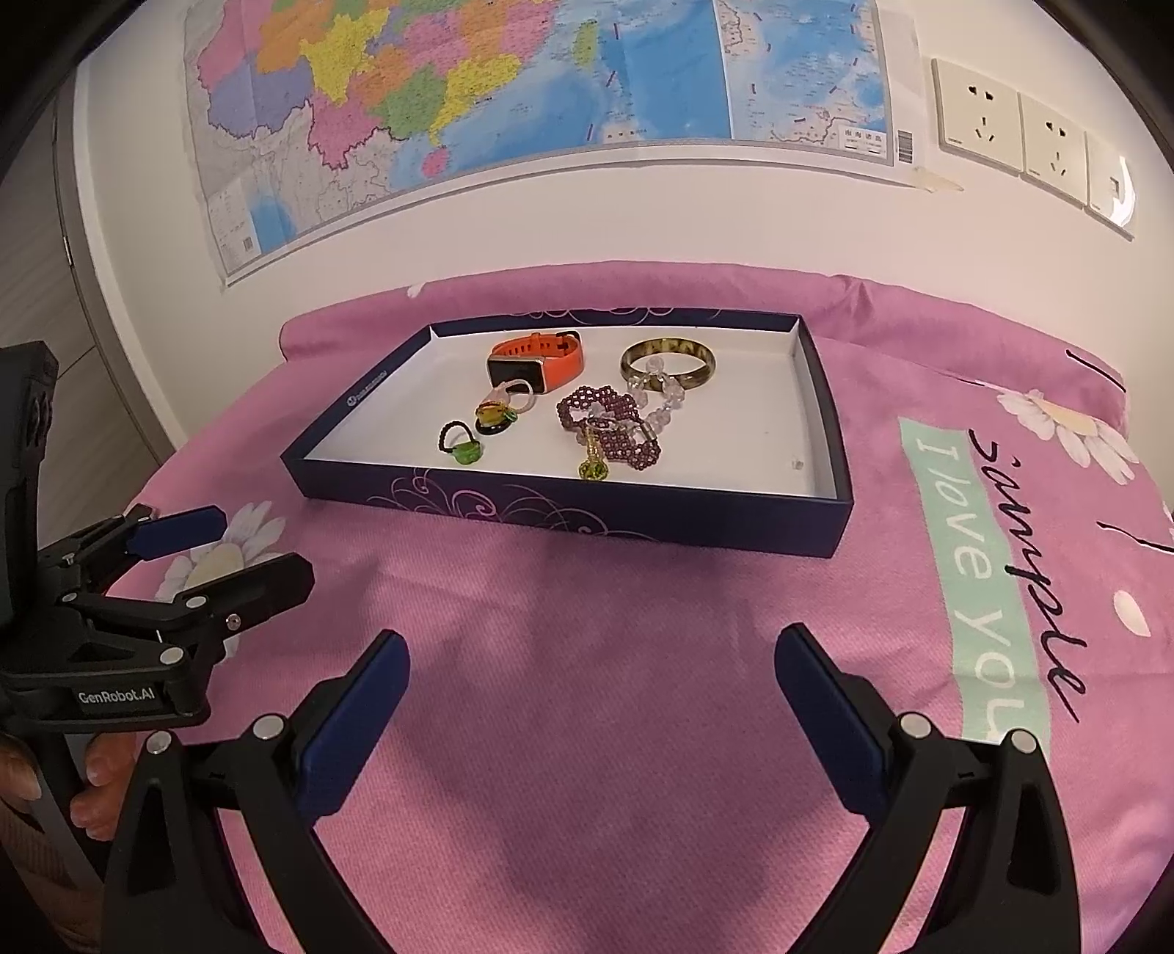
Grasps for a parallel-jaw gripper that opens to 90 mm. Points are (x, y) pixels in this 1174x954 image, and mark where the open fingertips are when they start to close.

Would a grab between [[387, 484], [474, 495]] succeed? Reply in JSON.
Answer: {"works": false, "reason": "misses"}

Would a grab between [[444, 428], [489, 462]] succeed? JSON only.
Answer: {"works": true}

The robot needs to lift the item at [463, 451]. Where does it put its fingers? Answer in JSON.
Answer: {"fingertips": [[425, 480], [497, 423]]}

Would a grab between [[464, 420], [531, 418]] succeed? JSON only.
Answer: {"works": true}

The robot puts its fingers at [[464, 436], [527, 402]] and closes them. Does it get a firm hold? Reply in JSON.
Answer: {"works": false, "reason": "blocked"}

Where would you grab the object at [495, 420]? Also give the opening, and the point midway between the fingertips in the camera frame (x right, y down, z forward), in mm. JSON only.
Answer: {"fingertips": [[461, 412], [532, 431]], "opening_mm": 61, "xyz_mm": [-58, -52, 262]}

